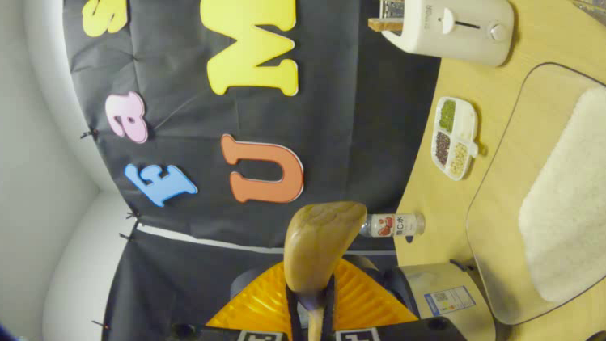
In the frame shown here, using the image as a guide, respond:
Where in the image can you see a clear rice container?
[572, 189]

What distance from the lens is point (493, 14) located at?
194 millimetres

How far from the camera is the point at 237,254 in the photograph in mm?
1024

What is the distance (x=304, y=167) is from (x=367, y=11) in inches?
21.84

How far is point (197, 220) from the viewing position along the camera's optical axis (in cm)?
99.0

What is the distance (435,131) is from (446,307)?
0.423 metres

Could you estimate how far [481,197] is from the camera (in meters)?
0.351

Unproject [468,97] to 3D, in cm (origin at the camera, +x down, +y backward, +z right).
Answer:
(-14.9, -39.3, 30.9)

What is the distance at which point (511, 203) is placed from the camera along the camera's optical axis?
0.883 feet

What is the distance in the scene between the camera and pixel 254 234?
3.199ft

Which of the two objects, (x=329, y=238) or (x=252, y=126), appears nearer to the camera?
(x=329, y=238)

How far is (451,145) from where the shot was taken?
0.449 metres

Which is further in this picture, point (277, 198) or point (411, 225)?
point (277, 198)

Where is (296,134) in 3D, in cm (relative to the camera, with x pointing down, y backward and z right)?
(-12.3, -77.5, -1.9)

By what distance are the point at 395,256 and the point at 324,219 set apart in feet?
3.192

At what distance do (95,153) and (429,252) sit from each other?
136.4cm

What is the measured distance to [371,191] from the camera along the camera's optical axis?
32.84 inches

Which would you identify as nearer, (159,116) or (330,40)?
(330,40)
